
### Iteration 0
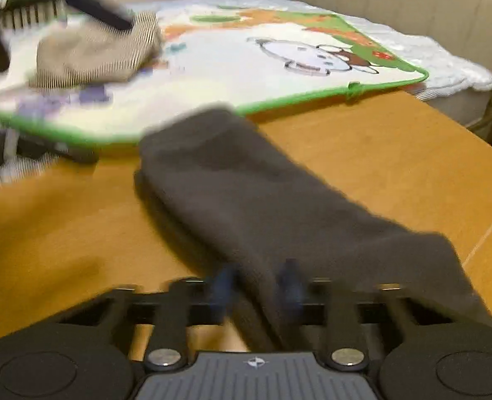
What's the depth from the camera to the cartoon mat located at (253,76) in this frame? 0.389 m from the camera.
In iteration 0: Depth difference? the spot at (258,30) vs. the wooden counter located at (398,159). It's 0.347 m deeper.

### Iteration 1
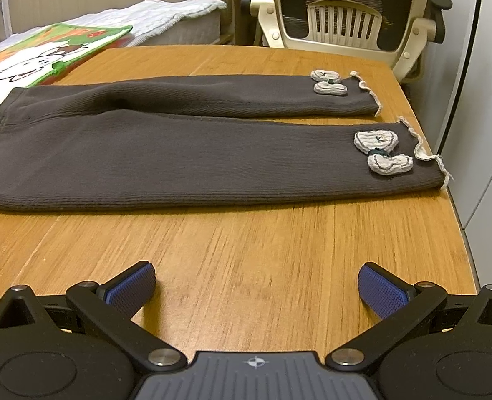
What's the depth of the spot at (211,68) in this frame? The spot at (211,68) sits about 0.373 m away.
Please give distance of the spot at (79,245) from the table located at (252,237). Looks like 0.102 m.

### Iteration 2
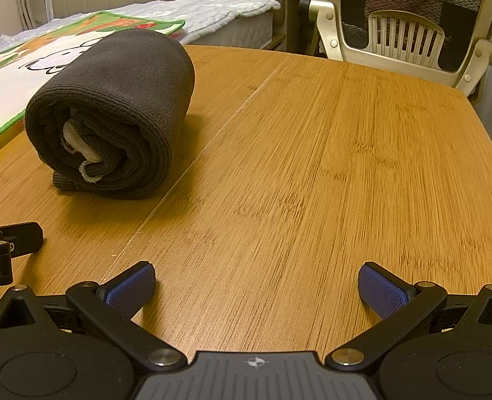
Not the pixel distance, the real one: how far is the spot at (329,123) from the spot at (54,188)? Close to 0.237 m.
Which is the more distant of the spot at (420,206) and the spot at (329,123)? The spot at (329,123) is deeper.
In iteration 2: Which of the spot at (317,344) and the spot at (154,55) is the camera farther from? The spot at (154,55).
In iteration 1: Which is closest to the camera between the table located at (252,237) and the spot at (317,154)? The table located at (252,237) sits closer.
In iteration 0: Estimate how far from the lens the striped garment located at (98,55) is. About 0.415 m.
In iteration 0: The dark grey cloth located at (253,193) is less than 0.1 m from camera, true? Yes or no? no
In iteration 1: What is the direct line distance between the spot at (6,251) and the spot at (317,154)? Around 0.224 m.
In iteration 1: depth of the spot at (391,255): It's roughly 0.153 m from the lens.
